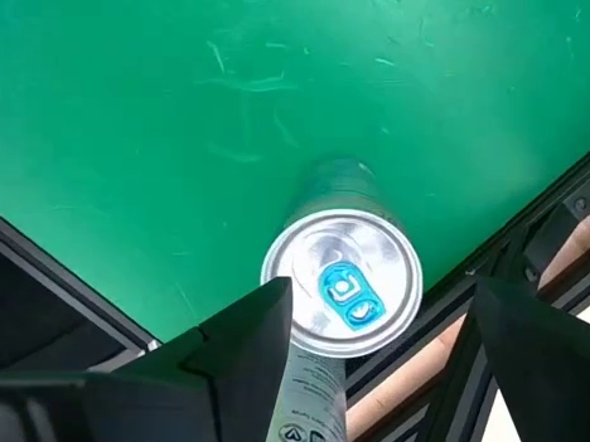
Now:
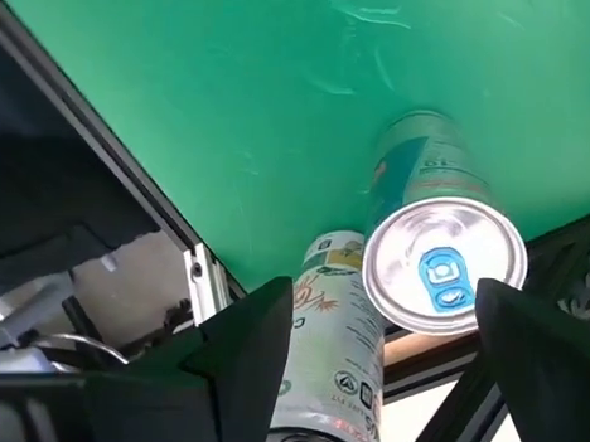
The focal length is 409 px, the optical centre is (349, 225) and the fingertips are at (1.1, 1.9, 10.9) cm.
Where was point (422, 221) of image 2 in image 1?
[313, 241]
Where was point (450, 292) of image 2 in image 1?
[358, 307]
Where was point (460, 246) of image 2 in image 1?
[353, 257]
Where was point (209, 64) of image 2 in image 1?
[124, 163]
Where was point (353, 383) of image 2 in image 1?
[300, 434]
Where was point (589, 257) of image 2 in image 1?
[524, 252]
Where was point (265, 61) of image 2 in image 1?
[175, 147]
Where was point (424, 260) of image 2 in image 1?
[322, 279]
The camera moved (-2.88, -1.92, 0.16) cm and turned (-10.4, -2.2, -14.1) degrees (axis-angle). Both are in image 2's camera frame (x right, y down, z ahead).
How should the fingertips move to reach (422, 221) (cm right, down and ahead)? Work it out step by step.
Match in image 1: (313, 241)
Lens distortion: small
Without the rotation = (313, 241) rotated by (10.4, 2.2, 14.1) degrees = (335, 160)
Shift in x = 335 - 422 = -87 px
Pixels from centre = 335 - 349 = -14 px
Depth = (focal length * move right - pixels from centre * move ahead) / shift = (409 * (-2.88) - (-14) * 0.16) / (-87) = (-1177.92 - (-2.24)) / (-87) = -1175.68 / (-87) = 13.5 cm
Right of the camera = (x - centre x) * depth / focal length = (422 - 349) * 13.5 / 409 = 2.4 cm
Down from the camera = (y - centre y) * depth / focal length = (221 - 225) * 13.5 / 409 = -0.1 cm
Offset = (right, down, depth) - fingertips = (2.4, -0.1, 13.5) - (1.1, 1.9, 10.9) = (1.3, -2.0, 2.6) cm
Would closing now pinch that exact spot? no
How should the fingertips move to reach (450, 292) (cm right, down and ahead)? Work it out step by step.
Match in image 1: (358, 307)
Lens distortion: small
Without the rotation = (358, 307) rotated by (10.4, 2.2, 14.1) degrees = (362, 234)
Shift in x = 362 - 450 = -88 px
Pixels from centre = 362 - 349 = 13 px
Depth = (focal length * move right - pixels from centre * move ahead) / shift = (409 * (-2.88) - 13 * 0.16) / (-88) = (-1177.92 - 2.08) / (-88) = -1180 / (-88) = 13.4 cm
Right of the camera = (x - centre x) * depth / focal length = (450 - 349) * 13.4 / 409 = 3.3 cm
Down from the camera = (y - centre y) * depth / focal length = (292 - 225) * 13.4 / 409 = 2.2 cm
Offset = (right, down, depth) - fingertips = (3.3, 2.2, 13.4) - (1.1, 1.9, 10.9) = (2.2, 0.3, 2.5) cm
Would closing now pinch that exact spot? no
